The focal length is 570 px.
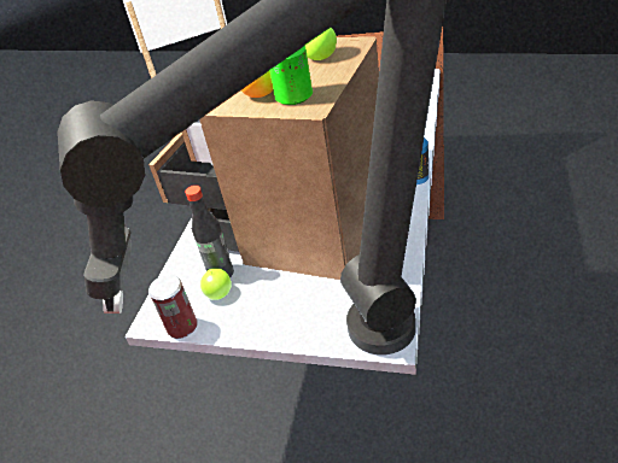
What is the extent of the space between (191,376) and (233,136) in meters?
1.060

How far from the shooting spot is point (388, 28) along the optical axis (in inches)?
28.81

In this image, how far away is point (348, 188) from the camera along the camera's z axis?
1.108 metres

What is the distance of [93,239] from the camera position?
72.5 cm

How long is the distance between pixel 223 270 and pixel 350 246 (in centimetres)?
27.9

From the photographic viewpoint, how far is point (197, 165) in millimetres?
1336

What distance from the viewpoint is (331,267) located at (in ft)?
3.845

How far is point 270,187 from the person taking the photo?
1.083 m

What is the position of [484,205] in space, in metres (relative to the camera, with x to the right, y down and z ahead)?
(0.683, -0.102, 2.272)

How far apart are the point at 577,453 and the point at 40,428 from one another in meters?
1.545

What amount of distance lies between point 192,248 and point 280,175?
15.39 inches

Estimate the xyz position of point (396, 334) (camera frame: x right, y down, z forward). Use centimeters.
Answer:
(15.3, 18.1, 101.9)

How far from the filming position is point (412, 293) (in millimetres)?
969

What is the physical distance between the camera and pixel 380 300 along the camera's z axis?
95.0 centimetres

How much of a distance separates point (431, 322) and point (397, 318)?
0.921m

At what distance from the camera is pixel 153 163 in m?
1.194

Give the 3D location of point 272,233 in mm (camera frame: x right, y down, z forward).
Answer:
(-76, 4, 1168)
